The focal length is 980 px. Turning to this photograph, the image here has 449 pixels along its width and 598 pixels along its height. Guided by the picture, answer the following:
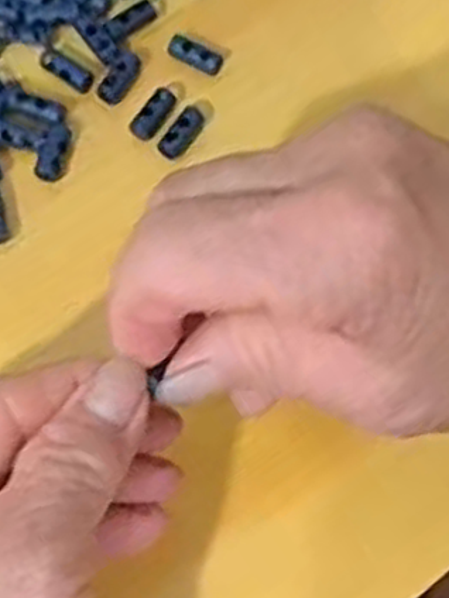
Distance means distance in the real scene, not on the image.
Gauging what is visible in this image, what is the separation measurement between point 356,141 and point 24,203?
14.6cm

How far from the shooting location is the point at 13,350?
0.30 m

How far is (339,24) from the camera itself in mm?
346

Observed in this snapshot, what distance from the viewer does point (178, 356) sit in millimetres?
238

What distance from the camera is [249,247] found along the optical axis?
0.650 feet

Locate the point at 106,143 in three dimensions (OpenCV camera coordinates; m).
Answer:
(-0.038, -0.050, 0.324)

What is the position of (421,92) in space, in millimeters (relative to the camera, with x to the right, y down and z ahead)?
(67, -71, 339)

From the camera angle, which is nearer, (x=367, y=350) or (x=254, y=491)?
(x=367, y=350)

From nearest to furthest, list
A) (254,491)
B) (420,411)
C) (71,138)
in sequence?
(420,411) < (254,491) < (71,138)

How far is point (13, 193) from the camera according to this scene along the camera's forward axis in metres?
0.32

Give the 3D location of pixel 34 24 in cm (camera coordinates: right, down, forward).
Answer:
(-6.3, -9.2, 33.8)

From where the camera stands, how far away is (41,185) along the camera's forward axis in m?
0.32

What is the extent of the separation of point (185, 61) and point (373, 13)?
0.229 feet

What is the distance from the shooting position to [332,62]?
1.115 feet

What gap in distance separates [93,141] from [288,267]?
0.15 m

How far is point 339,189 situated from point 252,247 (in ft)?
0.07

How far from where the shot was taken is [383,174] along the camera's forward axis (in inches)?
7.65

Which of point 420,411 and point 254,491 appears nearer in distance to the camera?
point 420,411

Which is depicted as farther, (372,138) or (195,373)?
(195,373)

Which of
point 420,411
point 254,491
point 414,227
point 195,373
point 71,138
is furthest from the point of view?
point 71,138

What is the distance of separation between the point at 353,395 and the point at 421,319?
2.9cm

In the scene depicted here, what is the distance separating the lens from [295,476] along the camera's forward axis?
0.28 meters

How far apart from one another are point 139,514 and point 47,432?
40 mm
